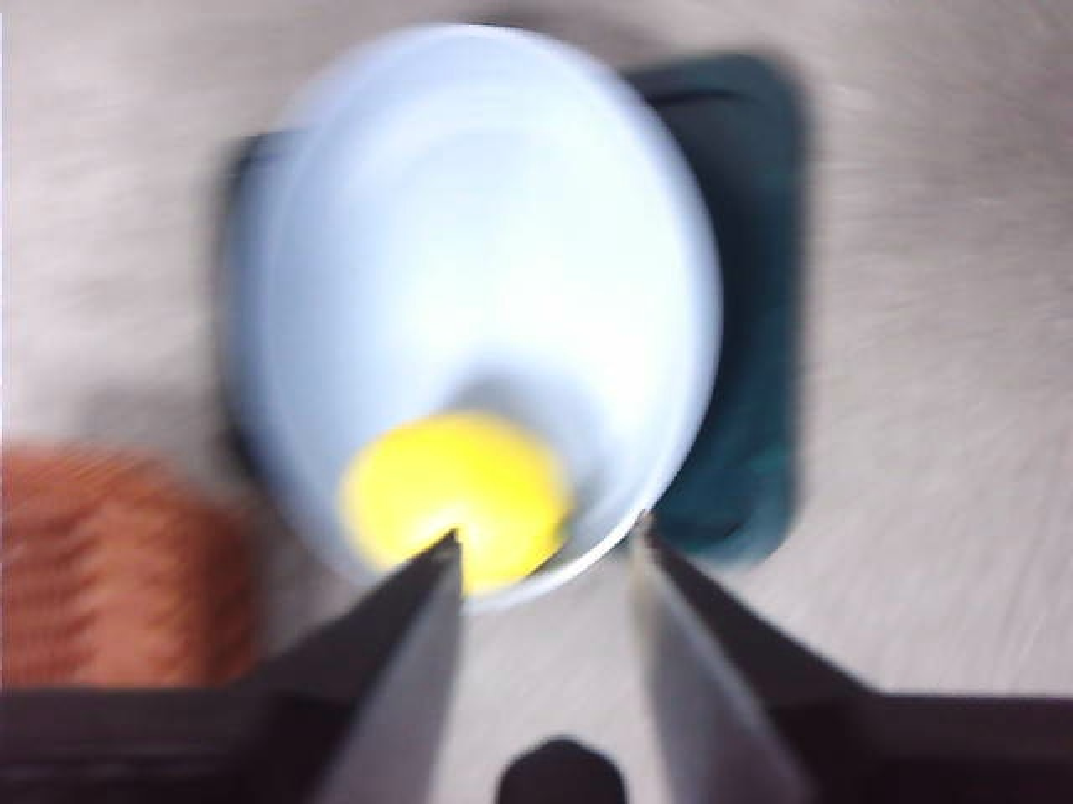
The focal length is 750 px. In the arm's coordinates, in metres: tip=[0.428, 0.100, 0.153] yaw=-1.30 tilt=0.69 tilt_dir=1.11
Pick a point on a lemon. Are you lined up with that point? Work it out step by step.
Lemon: at (455, 501)
Going straight down, the gripper lands at: (767, 522)
Error right in the picture ≈ -0.080 m
Error up in the picture ≈ 0.006 m
Picture right, in the arm's axes = (cos(yaw), sin(yaw)) = (cos(-1.30), sin(-1.30)) = (0.267, -0.964)
Picture up, in the arm's axes = (-sin(yaw), cos(yaw)) = (0.964, 0.267)
Move = error right · picture right + error up · picture up = -0.080 · (0.267, -0.964) + 0.006 · (0.964, 0.267) = (-0.016, 0.079) m
Target = tip + move = (0.428, 0.100) + (-0.016, 0.079) = (0.412, 0.179) m
Length of the move = √((-0.016)² + 0.079²) = 0.081 m
Lined up (within 0.02 m)? 0.081 ≥ 0.02, so no
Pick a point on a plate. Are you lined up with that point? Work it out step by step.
Plate: at (485, 218)
Going straight down, the gripper lands at: (767, 522)
Error right in the picture ≈ -0.094 m
Error up in the picture ≈ 0.105 m
Picture right, in the arm's axes = (cos(yaw), sin(yaw)) = (cos(-1.30), sin(-1.30)) = (0.267, -0.964)
Picture up, in the arm's axes = (-sin(yaw), cos(yaw)) = (0.964, 0.267)
Move = error right · picture right + error up · picture up = -0.094 · (0.267, -0.964) + 0.105 · (0.964, 0.267) = (0.076, 0.119) m
Target = tip + move = (0.428, 0.100) + (0.076, 0.119) = (0.504, 0.219) m
Length of the move = √(0.076² + 0.119²) = 0.141 m
Lined up (within 0.02 m)? 0.141 ≥ 0.02, so no
